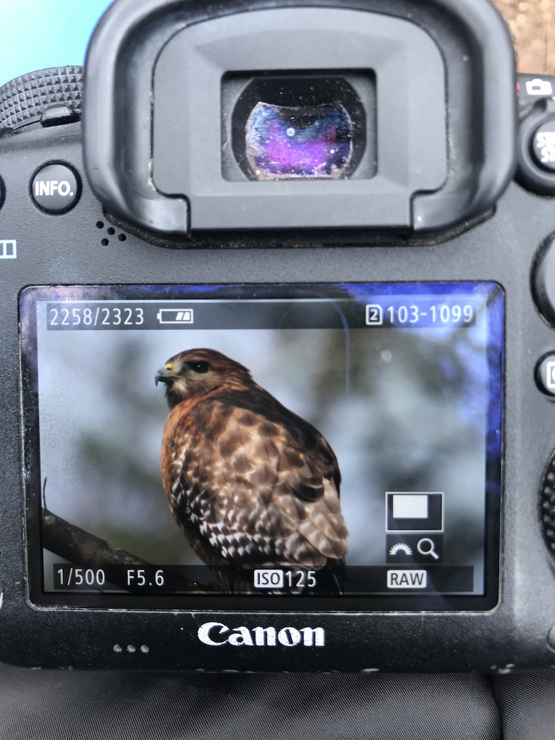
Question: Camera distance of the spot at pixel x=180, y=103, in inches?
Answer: about 5.8 inches

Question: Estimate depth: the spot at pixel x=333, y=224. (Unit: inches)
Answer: about 5.8 inches

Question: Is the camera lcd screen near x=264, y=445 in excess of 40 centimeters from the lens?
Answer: nope

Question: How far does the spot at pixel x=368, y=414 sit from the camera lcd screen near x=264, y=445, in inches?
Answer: about 0.6 inches

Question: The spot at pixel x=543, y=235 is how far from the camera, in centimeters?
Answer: about 15.3 centimeters

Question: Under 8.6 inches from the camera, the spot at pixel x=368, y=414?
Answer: yep

